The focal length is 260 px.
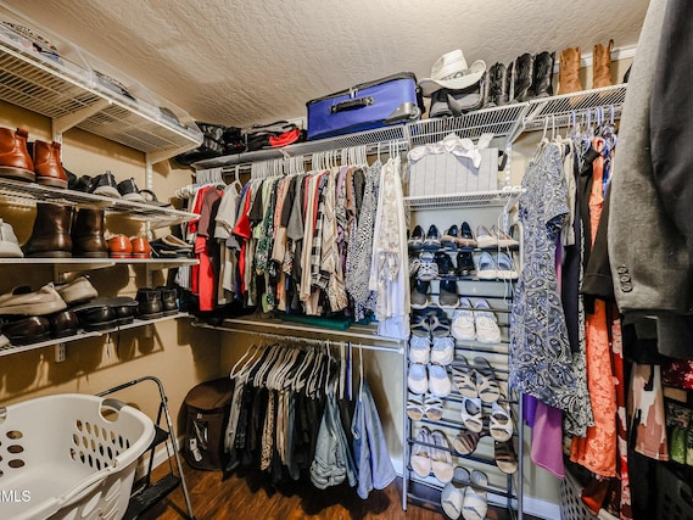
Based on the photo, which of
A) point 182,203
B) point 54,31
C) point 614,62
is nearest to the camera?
point 54,31

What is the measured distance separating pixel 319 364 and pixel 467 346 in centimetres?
84

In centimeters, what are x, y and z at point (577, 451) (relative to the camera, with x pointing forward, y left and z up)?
(95, -79, -66)

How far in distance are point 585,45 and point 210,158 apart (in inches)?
83.0

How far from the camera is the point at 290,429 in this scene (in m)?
1.37

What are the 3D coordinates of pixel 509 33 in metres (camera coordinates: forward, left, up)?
(1.23, -0.73, 1.02)

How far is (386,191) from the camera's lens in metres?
1.25

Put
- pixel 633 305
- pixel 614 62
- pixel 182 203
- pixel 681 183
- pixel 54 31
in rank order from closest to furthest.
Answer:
pixel 681 183
pixel 633 305
pixel 54 31
pixel 614 62
pixel 182 203

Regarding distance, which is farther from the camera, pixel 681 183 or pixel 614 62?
pixel 614 62

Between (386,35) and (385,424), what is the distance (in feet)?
6.87

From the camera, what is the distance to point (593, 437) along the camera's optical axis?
2.98ft

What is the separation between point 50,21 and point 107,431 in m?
1.74

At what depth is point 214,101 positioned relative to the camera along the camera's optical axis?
5.44 feet

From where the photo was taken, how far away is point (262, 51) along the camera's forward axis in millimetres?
1268

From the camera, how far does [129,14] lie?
3.41 ft

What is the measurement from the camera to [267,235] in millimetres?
1402

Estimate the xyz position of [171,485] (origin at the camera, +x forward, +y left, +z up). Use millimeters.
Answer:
(1221, 853, -1088)

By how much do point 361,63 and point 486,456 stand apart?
2.23m

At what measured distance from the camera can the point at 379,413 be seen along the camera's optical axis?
5.45 feet

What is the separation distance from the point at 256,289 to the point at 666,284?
57.5 inches

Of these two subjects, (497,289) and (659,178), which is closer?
(659,178)

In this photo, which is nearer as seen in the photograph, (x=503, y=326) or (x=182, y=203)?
(x=503, y=326)

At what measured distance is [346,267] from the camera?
4.23 ft
